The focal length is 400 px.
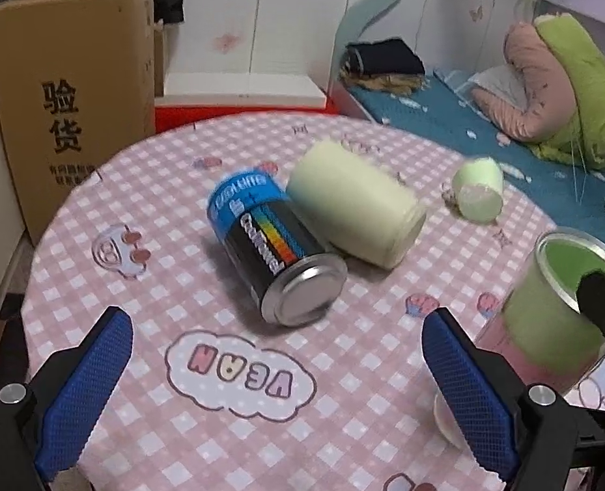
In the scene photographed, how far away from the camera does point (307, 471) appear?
202mm

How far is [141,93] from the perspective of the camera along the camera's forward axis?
0.97 meters

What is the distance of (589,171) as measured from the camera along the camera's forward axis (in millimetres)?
1314

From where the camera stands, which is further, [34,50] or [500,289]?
[34,50]

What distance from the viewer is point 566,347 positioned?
0.15 metres

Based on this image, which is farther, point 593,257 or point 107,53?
point 107,53

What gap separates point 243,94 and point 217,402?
1.38m

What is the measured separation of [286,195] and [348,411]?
7.09 inches

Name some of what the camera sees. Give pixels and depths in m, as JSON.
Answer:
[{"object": "small green cup", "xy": [479, 190], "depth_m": 0.391}, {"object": "cardboard box", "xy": [75, 103], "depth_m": 0.893}, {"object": "pale yellow cylinder", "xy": [355, 203], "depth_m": 0.308}]

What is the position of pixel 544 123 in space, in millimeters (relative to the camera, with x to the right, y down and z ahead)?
(930, -434, 1265)

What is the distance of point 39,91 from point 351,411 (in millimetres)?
1071

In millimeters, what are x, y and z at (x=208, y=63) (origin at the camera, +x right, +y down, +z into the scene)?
(-407, -788, 1574)

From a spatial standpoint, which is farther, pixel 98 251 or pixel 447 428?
pixel 98 251

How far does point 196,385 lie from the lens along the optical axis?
0.768 ft

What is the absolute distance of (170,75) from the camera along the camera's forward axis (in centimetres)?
152.4

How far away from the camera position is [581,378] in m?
0.16

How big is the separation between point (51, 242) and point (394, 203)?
0.959 ft

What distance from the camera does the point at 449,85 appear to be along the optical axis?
1.75 m
